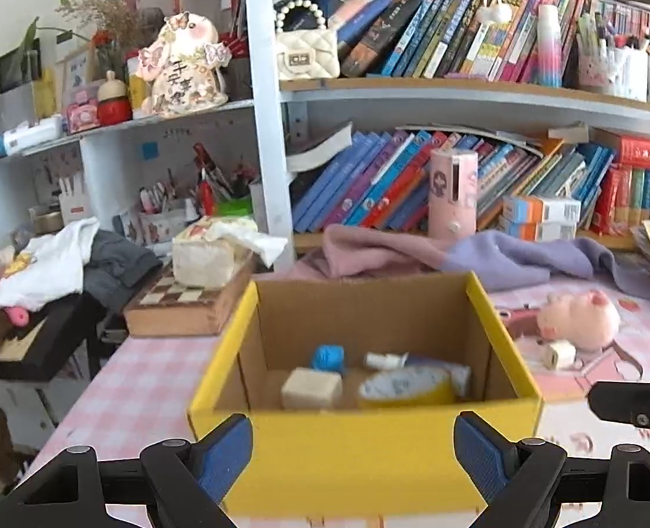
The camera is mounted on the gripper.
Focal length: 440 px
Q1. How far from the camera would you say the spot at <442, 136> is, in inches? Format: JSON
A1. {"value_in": 29.7}

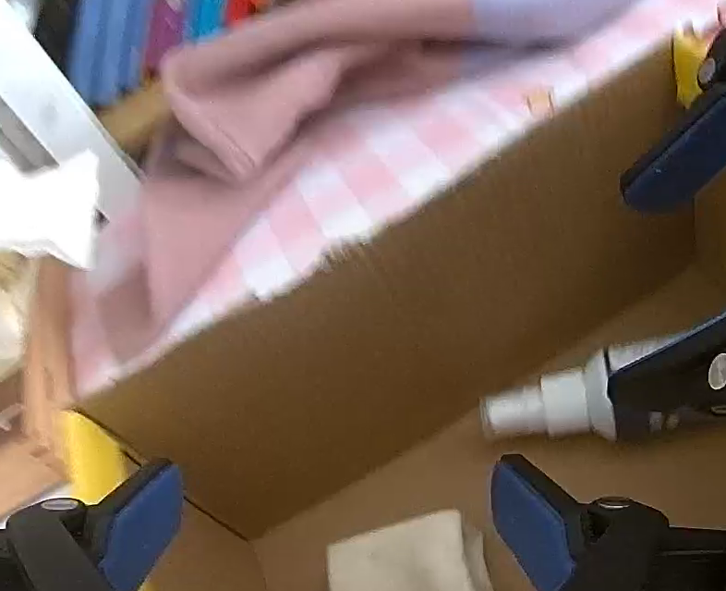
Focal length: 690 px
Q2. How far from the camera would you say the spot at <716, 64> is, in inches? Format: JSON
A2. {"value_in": 5.5}

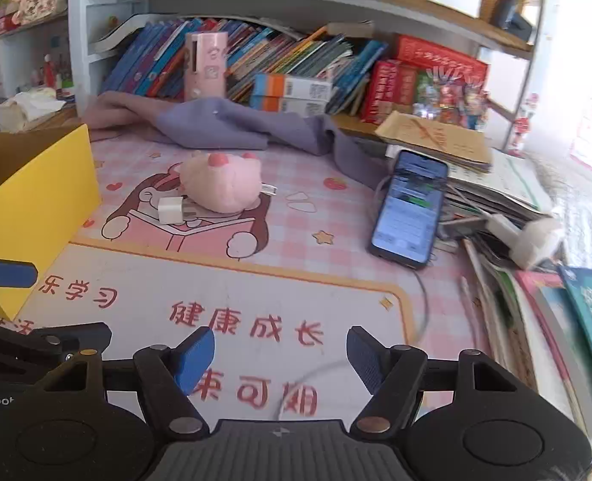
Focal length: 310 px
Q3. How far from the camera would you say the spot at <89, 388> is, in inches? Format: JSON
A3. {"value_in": 2.3}

